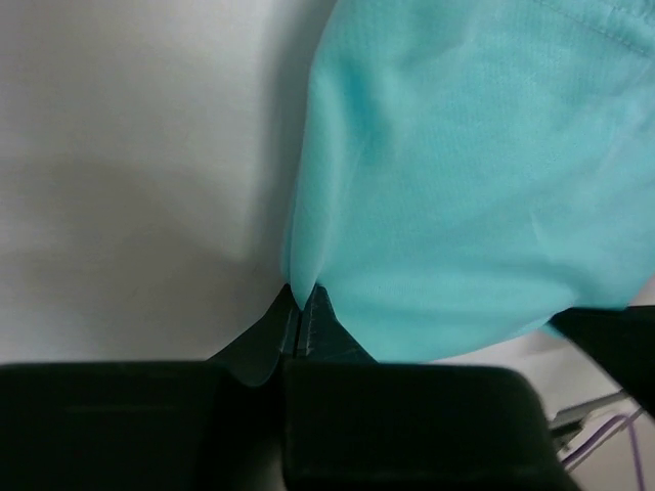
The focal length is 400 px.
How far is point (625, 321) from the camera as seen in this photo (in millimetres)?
234

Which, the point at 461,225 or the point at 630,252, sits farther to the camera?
the point at 630,252

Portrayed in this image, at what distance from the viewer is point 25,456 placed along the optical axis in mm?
29

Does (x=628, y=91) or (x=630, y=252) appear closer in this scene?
(x=628, y=91)

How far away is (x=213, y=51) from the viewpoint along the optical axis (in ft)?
0.300

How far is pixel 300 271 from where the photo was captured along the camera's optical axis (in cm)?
13.8

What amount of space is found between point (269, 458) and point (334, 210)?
84mm

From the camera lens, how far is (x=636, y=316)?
9.19 inches

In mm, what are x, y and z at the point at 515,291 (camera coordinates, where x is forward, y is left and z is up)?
(211, -103, -22)

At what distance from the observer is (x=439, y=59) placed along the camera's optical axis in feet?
0.388

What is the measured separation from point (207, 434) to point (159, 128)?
0.261 ft

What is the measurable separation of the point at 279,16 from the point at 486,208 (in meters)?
0.112

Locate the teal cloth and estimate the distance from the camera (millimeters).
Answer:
(461,184), 151 millimeters

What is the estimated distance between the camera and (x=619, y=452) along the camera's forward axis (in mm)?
645

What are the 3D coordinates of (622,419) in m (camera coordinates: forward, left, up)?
(0.583, -0.444, -0.250)

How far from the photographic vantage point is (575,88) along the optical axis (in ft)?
0.482

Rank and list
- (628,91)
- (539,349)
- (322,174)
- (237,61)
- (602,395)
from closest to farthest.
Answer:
(237,61), (322,174), (628,91), (539,349), (602,395)

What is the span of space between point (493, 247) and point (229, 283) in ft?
0.390
